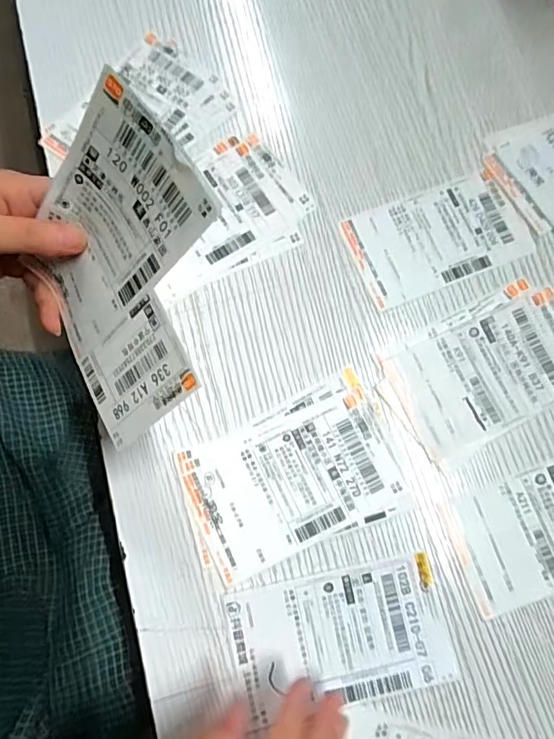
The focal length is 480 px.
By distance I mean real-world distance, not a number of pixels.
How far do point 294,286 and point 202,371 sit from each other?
3.48 inches

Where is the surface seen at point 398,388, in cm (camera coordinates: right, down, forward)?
(8.3, 1.3, 32.6)

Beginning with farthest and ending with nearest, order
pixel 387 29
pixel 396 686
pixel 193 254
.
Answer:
pixel 387 29, pixel 193 254, pixel 396 686

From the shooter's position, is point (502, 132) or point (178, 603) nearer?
point (178, 603)

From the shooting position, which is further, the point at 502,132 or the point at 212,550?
the point at 502,132

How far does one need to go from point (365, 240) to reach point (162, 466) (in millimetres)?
214

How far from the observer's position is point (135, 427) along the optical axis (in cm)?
25.1

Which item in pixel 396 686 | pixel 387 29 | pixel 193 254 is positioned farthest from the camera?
pixel 387 29

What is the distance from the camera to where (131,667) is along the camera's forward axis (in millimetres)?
349

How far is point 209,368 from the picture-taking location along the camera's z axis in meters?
0.33

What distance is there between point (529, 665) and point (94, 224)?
0.36 metres

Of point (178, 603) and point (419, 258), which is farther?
point (419, 258)

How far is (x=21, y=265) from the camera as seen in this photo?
0.925ft

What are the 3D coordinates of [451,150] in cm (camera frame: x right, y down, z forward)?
(13.5, -17.0, 37.1)

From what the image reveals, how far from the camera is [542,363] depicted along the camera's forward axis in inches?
13.13

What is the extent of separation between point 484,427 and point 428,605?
0.394 feet

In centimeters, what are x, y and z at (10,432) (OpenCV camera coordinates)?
(-20.4, 4.8, 36.6)

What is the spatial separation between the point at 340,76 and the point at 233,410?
276 mm

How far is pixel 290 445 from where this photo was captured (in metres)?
0.32

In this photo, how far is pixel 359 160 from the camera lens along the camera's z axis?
36.3cm

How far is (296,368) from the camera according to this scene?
1.073 feet

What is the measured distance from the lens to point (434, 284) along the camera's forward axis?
1.131ft

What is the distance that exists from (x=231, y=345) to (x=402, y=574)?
18.5 cm
